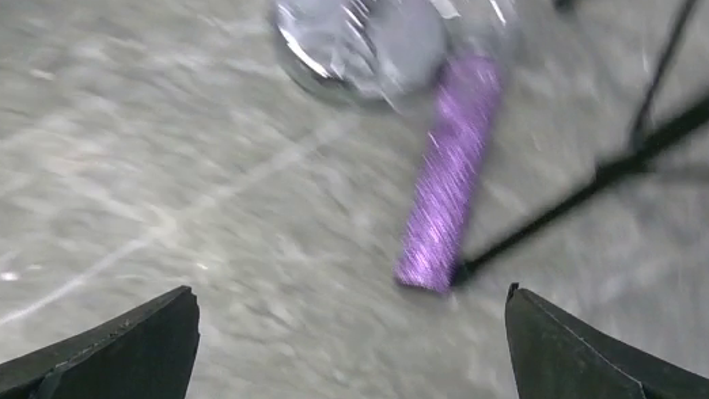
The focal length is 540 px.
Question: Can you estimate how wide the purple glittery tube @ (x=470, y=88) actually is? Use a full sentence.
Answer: To fit around the purple glittery tube @ (x=470, y=88), the fingers should spread 3.9 cm.

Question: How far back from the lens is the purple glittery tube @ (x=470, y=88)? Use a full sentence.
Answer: The purple glittery tube @ (x=470, y=88) appears at a camera distance of 38.7 cm.

